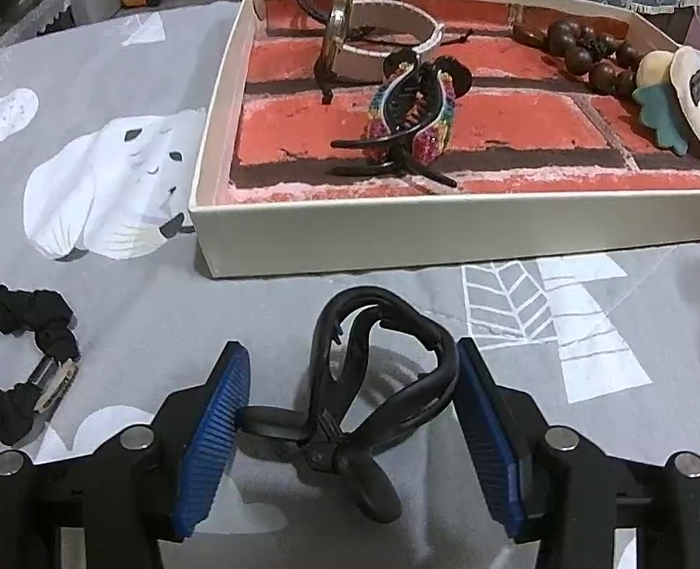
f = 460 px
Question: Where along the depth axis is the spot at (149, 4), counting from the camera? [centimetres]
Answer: 230.7 cm

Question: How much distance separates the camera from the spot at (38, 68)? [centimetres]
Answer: 26.2 cm

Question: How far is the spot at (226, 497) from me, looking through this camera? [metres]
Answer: 0.115 m

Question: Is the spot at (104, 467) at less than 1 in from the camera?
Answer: nope

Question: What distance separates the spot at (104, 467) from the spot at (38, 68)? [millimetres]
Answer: 339 mm

